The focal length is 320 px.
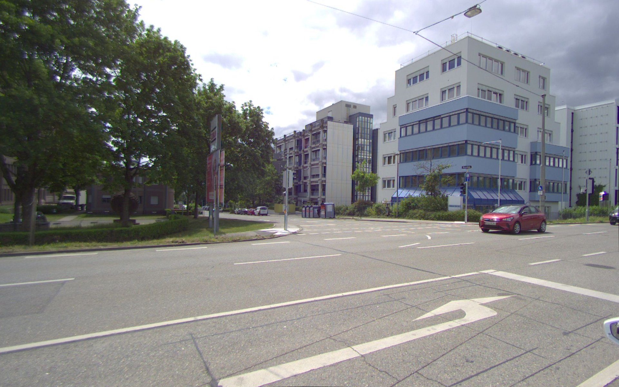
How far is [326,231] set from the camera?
15.1m

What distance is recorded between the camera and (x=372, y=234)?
44.9 ft

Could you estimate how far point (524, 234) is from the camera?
562 inches

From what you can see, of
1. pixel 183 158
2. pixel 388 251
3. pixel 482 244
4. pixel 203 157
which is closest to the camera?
pixel 388 251

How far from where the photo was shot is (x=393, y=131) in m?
49.4

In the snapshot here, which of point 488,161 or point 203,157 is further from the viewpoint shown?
point 488,161

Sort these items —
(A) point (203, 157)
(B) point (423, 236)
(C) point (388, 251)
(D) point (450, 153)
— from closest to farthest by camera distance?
(C) point (388, 251) < (B) point (423, 236) < (A) point (203, 157) < (D) point (450, 153)

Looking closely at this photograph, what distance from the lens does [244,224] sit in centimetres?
2044

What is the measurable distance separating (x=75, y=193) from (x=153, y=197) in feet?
41.3

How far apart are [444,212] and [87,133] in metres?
26.9

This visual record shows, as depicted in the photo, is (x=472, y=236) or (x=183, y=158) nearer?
(x=472, y=236)

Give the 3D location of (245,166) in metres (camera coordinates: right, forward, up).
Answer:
(-5.46, 26.20, 2.31)

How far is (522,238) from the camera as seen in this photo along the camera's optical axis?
12.7 metres

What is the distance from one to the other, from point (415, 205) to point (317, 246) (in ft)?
80.3

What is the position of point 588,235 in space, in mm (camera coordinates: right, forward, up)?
(12197, 13994, -1666)

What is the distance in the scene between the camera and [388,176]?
50.6 meters

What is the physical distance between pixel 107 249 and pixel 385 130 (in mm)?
47282

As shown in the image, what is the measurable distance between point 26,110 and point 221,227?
10339 mm

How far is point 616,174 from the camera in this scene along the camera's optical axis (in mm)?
56744

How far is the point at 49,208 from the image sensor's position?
42067 mm

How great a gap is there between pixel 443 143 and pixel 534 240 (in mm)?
30458

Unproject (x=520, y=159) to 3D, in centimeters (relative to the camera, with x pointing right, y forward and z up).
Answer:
(2973, 4519, 497)

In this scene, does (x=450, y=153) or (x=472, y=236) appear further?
(x=450, y=153)
